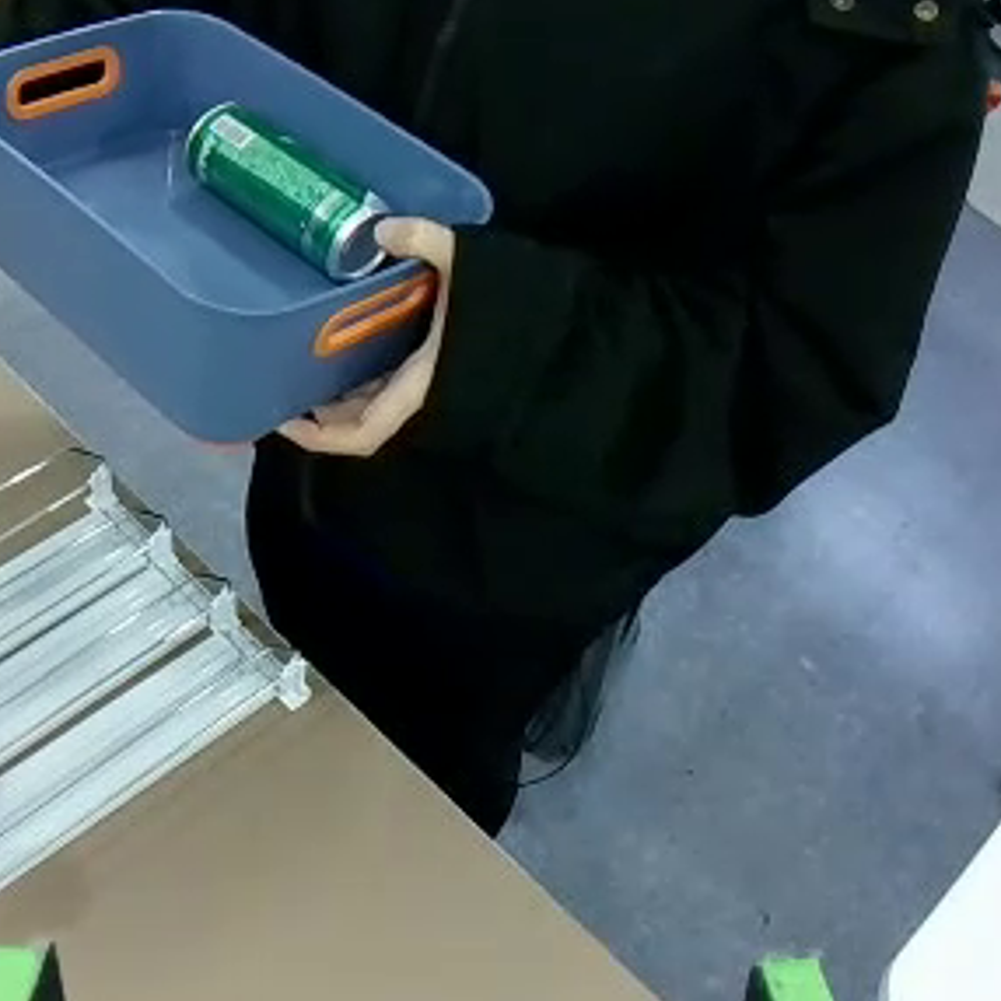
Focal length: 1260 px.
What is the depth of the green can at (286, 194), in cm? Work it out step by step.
Actual size ≈ 5.3 cm
Endpoints: (262, 230), (314, 155)
Apparent size = √((314 - 262)² + (230 - 155)²) = 91 px
Depth = focal length × actual size / apparent size = 1260 × 5.3 / 91 = 73.4 cm
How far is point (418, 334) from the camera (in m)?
0.66
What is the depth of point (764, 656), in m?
2.03
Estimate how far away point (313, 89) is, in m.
0.67
